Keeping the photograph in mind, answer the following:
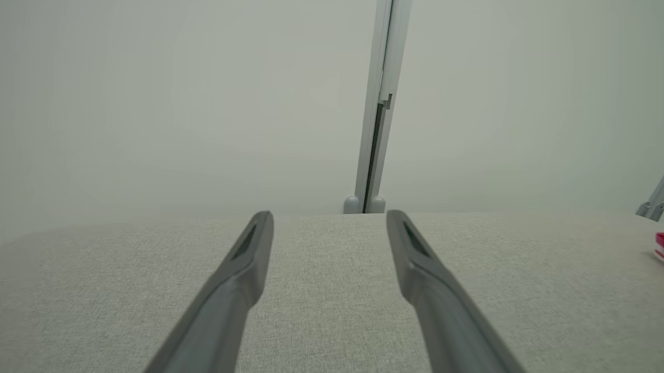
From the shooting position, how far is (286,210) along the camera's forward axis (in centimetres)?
76.1

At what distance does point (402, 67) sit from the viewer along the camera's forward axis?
649 millimetres

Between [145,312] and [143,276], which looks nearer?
[145,312]

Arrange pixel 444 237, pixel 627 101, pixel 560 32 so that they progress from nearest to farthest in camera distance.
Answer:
1. pixel 444 237
2. pixel 560 32
3. pixel 627 101

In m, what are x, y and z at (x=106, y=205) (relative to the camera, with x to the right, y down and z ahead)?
(-0.551, 0.046, 0.690)

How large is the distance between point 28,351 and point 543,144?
1042mm

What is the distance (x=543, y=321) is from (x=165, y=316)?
337 millimetres

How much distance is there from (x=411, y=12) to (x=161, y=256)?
64.3 cm

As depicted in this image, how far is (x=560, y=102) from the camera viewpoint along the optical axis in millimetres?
733

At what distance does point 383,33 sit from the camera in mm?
617

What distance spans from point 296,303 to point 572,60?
88.0cm

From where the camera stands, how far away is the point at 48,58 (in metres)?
0.547

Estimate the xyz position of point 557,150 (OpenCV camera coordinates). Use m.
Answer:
(0.651, -0.106, 0.795)

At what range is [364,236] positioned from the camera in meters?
0.370

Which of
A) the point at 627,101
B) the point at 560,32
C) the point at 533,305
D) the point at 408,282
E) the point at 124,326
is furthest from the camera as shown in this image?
the point at 627,101

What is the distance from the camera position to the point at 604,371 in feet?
0.663

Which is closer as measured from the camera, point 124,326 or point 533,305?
point 124,326

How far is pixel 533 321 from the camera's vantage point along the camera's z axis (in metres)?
0.245

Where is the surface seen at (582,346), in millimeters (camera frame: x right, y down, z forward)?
(214, 137, 222)

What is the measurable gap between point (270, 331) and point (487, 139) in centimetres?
74.5

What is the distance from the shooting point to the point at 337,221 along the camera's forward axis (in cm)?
41.1

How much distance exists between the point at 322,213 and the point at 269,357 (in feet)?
1.905

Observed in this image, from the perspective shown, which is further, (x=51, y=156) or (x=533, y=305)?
(x=51, y=156)
